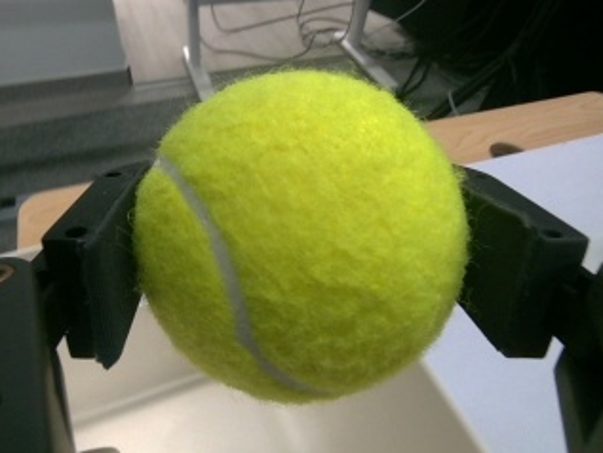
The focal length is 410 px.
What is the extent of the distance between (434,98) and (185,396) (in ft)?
5.94

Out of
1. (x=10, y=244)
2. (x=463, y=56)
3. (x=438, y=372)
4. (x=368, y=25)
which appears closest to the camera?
(x=438, y=372)

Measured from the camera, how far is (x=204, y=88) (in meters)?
1.57

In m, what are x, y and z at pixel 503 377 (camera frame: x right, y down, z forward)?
(0.142, 0.108, 0.306)

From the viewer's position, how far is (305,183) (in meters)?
0.07

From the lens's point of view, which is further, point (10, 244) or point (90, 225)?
point (10, 244)

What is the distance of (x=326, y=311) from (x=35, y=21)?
1593 millimetres

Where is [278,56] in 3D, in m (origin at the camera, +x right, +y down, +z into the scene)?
(-0.109, -0.790, 1.903)

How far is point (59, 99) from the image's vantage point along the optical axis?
146.6 cm

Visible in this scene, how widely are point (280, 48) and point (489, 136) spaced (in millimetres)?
1615

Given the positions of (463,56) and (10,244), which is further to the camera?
(463,56)

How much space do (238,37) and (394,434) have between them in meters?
2.08

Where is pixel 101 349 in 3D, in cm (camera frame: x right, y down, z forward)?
(-4.0, 2.4, 7.8)

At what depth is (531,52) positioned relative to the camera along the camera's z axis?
1441mm

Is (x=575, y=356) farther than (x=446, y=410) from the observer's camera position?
No

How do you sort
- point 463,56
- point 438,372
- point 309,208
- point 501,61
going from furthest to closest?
1. point 463,56
2. point 501,61
3. point 438,372
4. point 309,208

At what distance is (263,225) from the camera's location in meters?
0.07

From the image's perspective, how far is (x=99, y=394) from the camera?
23.5 centimetres

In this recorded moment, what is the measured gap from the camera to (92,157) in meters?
1.31

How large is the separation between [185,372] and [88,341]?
0.647 feet

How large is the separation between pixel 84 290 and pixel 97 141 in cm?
147.9

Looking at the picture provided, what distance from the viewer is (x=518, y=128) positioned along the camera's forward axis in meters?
0.57

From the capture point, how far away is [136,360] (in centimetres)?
23.5
